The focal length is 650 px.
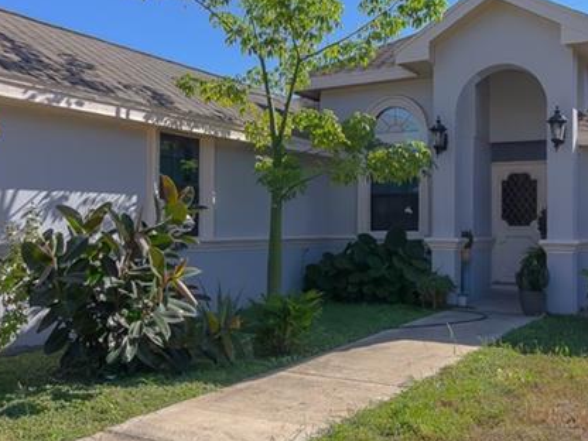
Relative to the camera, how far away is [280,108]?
11.6 metres

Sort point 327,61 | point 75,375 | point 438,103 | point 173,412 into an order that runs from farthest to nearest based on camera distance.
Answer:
point 438,103, point 327,61, point 75,375, point 173,412

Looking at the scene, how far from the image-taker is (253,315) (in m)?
7.46

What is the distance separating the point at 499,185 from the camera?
1233cm

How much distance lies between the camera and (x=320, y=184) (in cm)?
1257

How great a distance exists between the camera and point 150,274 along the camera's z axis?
19.6ft

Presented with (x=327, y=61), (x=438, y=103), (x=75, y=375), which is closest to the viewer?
(x=75, y=375)

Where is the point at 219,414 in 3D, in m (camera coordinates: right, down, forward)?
(-0.57, 1.51, 5.01)

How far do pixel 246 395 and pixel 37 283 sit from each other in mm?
2060

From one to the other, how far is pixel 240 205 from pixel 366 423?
20.3 feet

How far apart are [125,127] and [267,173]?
2.00 metres

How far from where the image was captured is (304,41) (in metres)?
8.17

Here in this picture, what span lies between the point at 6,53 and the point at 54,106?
1037 millimetres

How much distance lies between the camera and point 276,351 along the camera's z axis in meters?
7.20

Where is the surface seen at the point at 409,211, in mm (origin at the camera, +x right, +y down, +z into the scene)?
(2114, -149, 11962)

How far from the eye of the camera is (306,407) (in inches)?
204

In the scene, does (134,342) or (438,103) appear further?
(438,103)

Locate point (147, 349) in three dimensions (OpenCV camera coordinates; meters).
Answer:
(-1.38, 1.23, 6.14)

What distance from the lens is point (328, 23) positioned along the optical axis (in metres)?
8.12

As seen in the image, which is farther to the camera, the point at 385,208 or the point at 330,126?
the point at 385,208

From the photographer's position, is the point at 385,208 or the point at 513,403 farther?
the point at 385,208

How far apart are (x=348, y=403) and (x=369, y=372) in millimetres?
1118

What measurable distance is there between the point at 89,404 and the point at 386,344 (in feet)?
12.5
